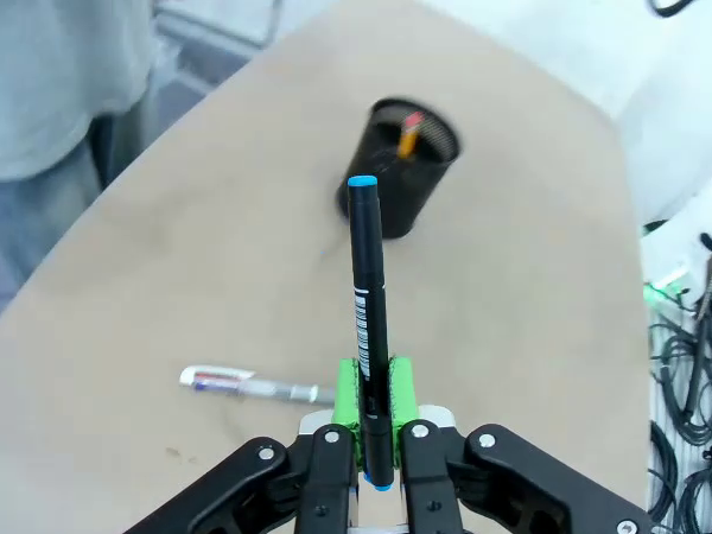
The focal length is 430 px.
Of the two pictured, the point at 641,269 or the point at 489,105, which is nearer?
the point at 641,269

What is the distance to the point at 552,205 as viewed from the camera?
0.508 meters

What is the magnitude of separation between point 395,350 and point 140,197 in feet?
0.822

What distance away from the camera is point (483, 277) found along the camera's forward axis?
40.4 centimetres

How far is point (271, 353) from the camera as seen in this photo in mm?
303

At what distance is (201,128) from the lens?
15.63 inches

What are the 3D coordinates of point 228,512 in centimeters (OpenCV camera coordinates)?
(-2.9, 5.5, 8.3)

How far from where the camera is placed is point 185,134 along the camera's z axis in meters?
0.387

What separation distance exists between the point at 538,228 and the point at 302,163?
279 millimetres

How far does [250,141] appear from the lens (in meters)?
0.407

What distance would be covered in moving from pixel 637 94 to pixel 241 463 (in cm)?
196.2

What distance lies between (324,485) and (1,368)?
0.926 feet

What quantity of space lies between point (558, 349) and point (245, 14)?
217.6 cm

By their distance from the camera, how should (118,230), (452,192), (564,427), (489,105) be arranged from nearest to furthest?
(118,230) → (564,427) → (452,192) → (489,105)

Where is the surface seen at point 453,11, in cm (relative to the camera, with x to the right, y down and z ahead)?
(40.9, -107.3, 155.3)

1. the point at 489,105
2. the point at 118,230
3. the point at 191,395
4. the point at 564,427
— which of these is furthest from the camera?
the point at 489,105

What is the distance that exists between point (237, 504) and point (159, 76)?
6.515 feet

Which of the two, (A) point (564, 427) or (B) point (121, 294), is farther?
(A) point (564, 427)

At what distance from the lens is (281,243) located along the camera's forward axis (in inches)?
13.98

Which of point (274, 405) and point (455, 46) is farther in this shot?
point (455, 46)

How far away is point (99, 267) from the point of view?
0.957 ft

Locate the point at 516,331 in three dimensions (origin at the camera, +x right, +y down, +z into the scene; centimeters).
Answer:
(15.1, 6.0, 38.1)

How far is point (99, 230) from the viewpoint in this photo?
30.7cm
